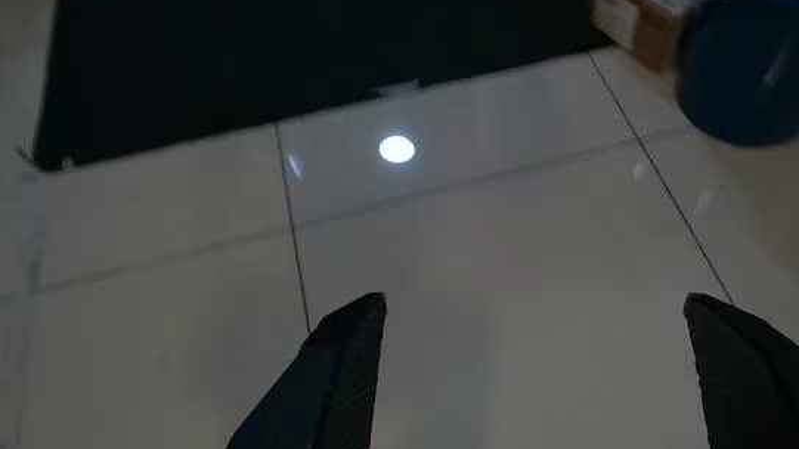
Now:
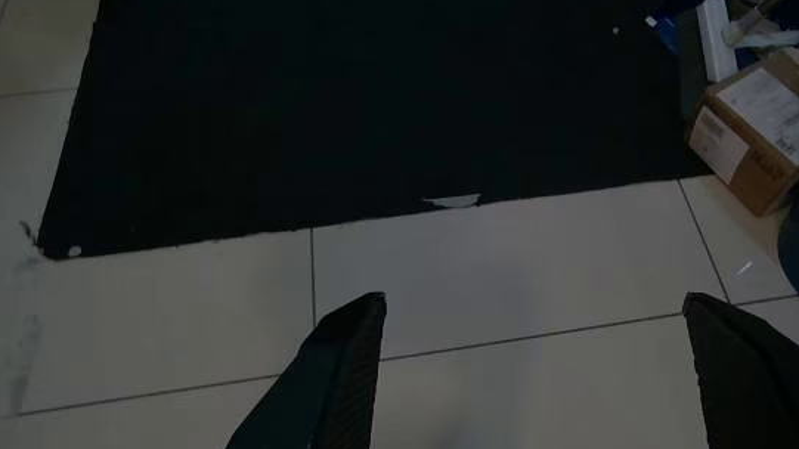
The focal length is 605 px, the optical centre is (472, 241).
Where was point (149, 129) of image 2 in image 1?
[120, 63]
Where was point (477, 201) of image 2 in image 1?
[418, 86]
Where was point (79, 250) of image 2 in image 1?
[70, 161]
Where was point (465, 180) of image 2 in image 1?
[406, 72]
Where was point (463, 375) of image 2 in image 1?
[418, 216]
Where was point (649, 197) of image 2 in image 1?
[564, 67]
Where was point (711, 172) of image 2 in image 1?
[614, 43]
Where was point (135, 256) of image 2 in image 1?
[121, 162]
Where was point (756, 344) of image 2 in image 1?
on the gripper
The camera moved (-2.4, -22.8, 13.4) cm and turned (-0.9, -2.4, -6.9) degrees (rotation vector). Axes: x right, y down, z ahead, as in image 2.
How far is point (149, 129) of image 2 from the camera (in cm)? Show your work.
Same point in image 1: (120, 63)
Lens distortion: small
With the camera's turn undone = (120, 63) rotated by (0.9, 2.4, 6.9) degrees = (175, 18)
Disparity in y = 18 - 129 = -111 px
Pixels from centre = 18 - 241 = -223 px
Depth = (focal length · move down - pixels from centre · move ahead) / disparity = (605 · (-22.8) - (-223) · 13.4) / (-111) = (-13794 - (-2988.2)) / (-111) = -10805.8 / (-111) = 97.3 cm
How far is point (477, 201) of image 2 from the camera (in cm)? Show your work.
Same point in image 1: (418, 86)
Lens distortion: small
With the camera's turn undone = (418, 86) rotated by (0.9, 2.4, 6.9) degrees = (463, 72)
Disparity in y = 72 - 201 = -129 px
Pixels from centre = 72 - 241 = -169 px
Depth = (focal length · move down - pixels from centre · move ahead) / disparity = (605 · (-22.8) - (-169) · 13.4) / (-129) = (-13794 - (-2264.6)) / (-129) = -11529.4 / (-129) = 89.4 cm
